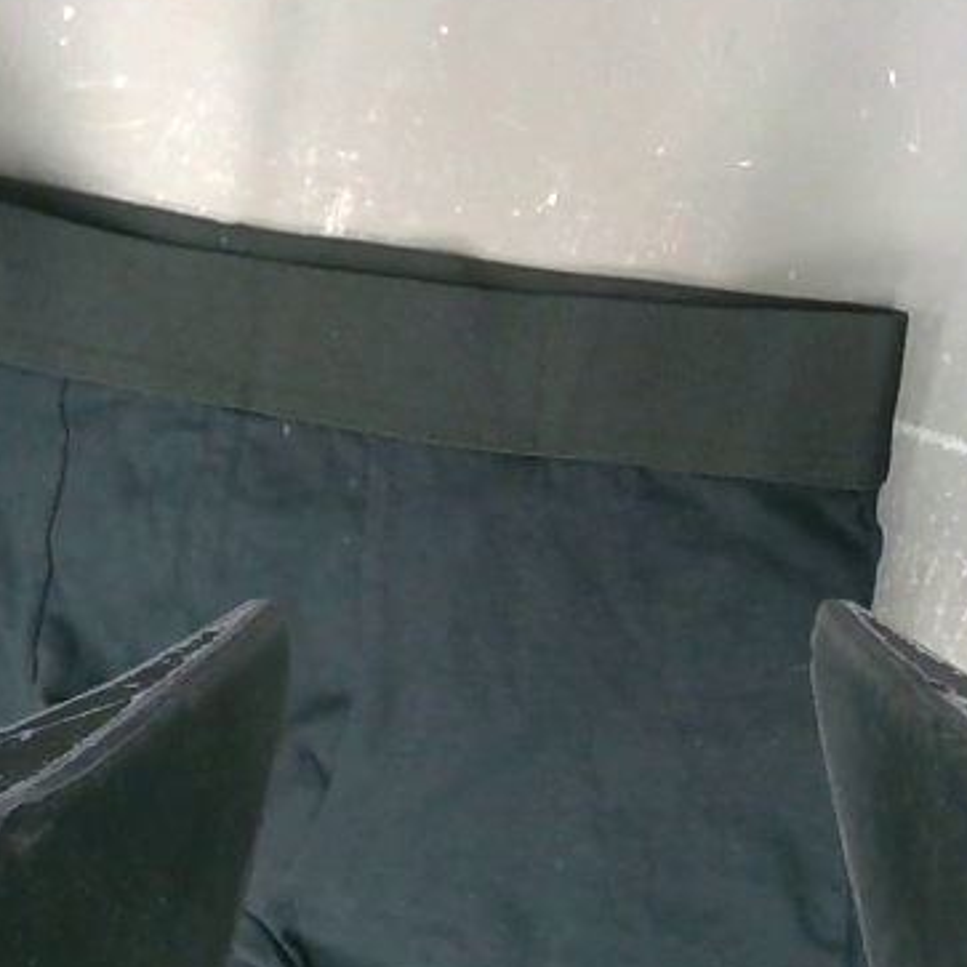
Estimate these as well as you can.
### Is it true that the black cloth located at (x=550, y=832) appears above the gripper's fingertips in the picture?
no

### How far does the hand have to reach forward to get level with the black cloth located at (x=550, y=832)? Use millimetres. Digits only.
25

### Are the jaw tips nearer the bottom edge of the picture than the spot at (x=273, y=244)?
yes

